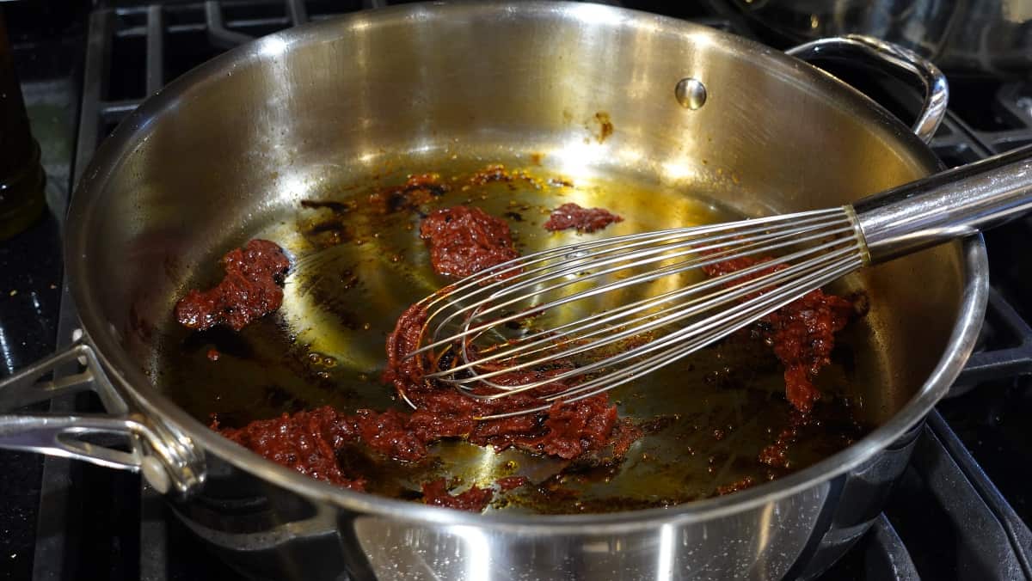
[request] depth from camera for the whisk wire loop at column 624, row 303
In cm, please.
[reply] The depth is 53.5 centimeters.
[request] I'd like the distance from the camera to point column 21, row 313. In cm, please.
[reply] Somewhere near 51.5 centimeters.
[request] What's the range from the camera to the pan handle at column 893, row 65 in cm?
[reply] 52.5 centimeters, roughly.
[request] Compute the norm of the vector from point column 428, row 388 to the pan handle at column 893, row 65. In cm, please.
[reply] I get 20.5 centimeters.
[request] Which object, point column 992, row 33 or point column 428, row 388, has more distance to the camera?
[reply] Point column 992, row 33 is the more distant one.
